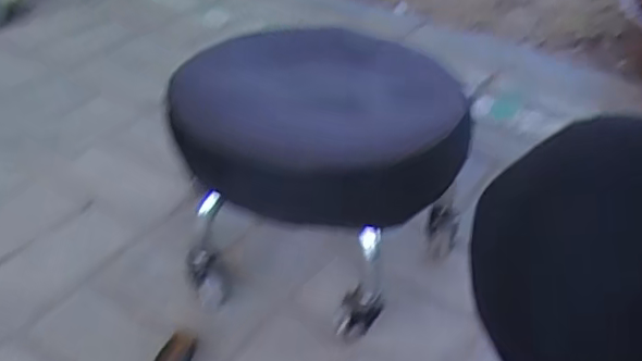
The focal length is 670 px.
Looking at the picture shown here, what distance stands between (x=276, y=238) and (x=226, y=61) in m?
0.212

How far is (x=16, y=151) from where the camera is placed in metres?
0.936

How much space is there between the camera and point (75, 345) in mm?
668

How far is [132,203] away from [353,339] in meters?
0.332

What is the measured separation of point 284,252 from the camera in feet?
2.554

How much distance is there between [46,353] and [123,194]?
0.823ft

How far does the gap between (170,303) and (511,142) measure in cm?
58.4

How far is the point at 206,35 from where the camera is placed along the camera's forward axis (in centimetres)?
113.3

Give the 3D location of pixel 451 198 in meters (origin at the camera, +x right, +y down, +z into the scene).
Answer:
(0.155, 0.021, 0.794)

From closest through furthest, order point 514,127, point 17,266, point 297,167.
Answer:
1. point 297,167
2. point 17,266
3. point 514,127

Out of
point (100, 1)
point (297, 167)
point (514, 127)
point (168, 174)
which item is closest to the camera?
point (297, 167)

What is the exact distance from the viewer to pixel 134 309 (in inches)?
27.77

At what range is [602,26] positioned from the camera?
141.5cm

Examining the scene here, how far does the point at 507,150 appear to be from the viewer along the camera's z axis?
1026 millimetres

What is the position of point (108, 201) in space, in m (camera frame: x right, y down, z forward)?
(-0.270, 0.027, 0.849)

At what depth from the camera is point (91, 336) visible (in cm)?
67.7

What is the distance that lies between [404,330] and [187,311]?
23.3 cm

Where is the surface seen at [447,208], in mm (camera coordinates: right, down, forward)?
(152, 33, 804)

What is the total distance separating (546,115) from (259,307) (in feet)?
1.902

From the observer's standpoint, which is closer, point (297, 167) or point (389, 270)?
point (297, 167)

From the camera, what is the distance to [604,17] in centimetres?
140.5

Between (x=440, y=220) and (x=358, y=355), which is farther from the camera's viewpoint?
(x=440, y=220)
